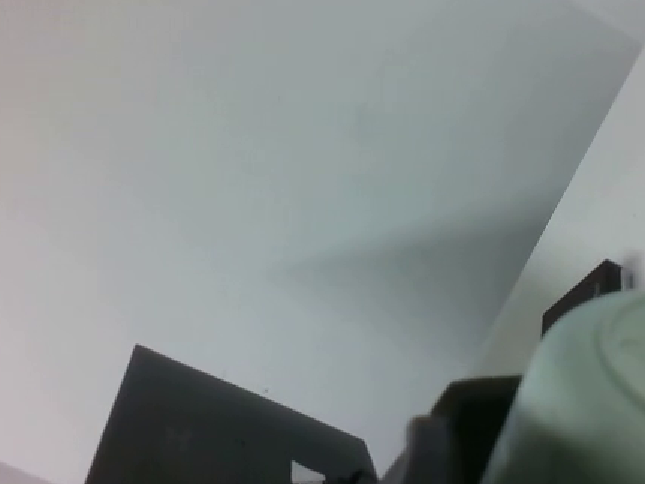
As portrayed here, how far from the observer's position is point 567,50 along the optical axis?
1250 millimetres

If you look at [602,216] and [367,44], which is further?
[367,44]

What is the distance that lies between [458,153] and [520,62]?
0.151m

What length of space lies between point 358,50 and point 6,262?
0.560m

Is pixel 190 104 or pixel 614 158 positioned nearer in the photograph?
pixel 614 158

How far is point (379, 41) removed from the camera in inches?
48.35

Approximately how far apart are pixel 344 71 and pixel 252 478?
600mm

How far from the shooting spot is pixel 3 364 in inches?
50.54

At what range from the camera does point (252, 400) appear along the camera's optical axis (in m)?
1.047

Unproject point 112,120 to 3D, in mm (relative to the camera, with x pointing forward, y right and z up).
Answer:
(1222, -280, 163)

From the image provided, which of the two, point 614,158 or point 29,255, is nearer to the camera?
point 614,158

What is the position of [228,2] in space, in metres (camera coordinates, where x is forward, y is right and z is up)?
(1.201, -0.124, 0.318)

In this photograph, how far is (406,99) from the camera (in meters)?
1.249

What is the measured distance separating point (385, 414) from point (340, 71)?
1.667ft

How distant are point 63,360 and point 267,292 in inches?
11.76

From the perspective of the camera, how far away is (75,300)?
1.271m

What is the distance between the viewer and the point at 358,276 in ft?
4.257

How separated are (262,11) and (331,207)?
283 mm

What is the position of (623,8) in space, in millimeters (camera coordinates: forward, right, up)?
(1178, 394, 306)

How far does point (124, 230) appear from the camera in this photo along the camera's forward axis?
1.255m

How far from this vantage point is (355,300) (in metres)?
1.305
